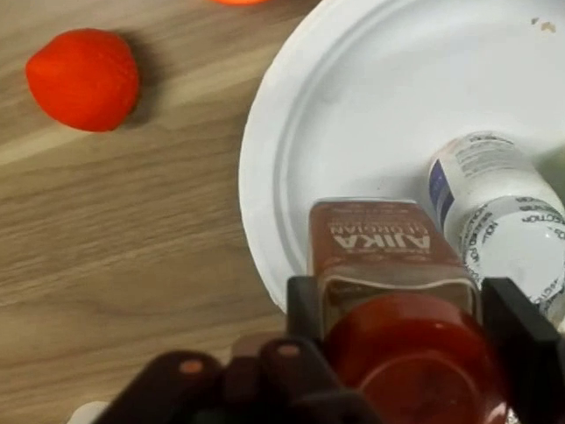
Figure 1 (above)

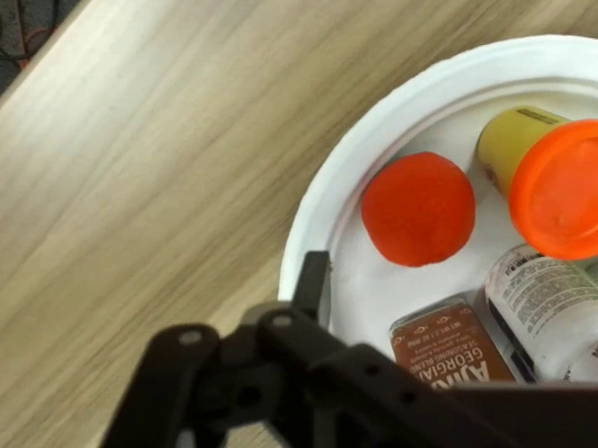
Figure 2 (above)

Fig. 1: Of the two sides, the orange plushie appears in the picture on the left.
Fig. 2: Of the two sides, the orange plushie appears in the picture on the right.
